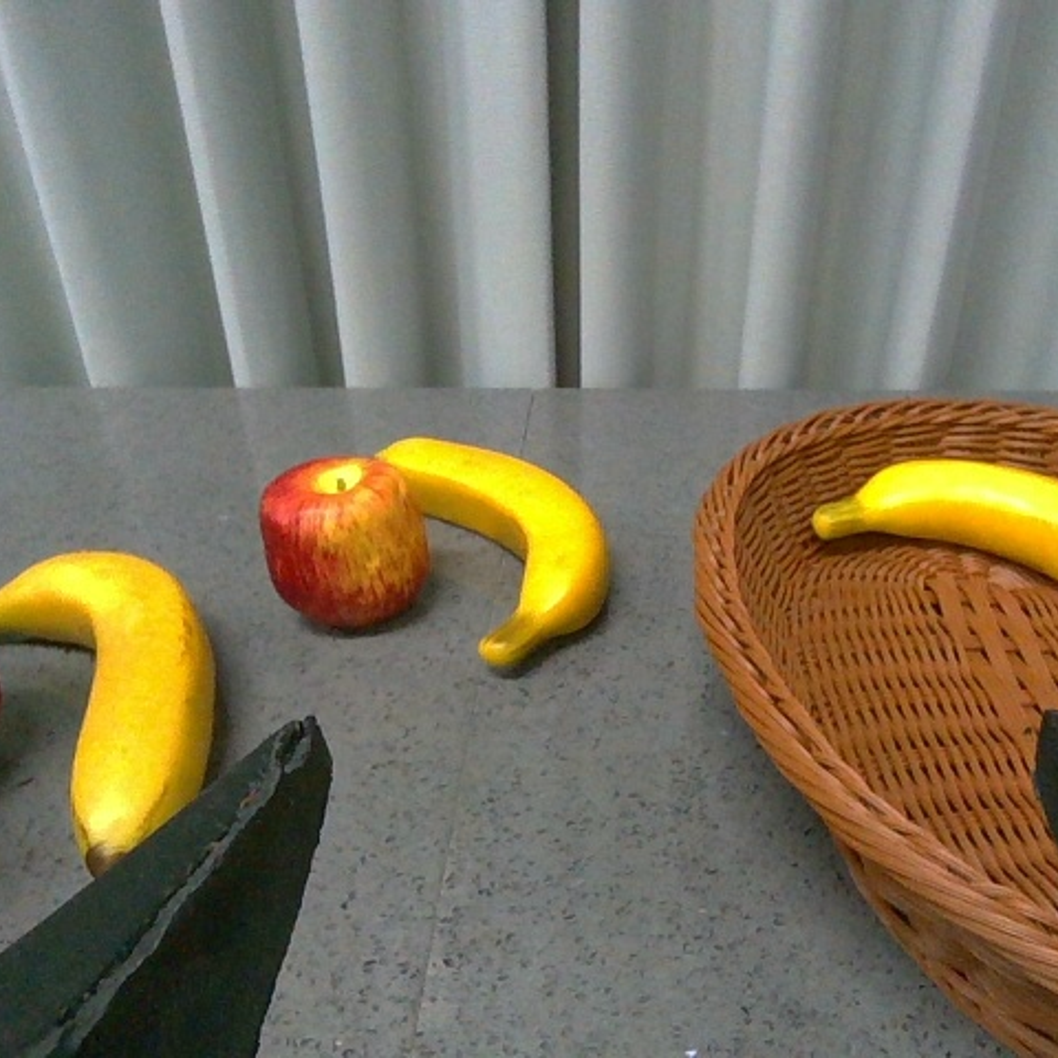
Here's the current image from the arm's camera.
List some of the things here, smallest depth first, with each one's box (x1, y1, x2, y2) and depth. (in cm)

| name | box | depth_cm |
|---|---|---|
| red apple | [260, 456, 430, 630] | 35.4 |
| yellow banana | [379, 436, 611, 668] | 41.4 |

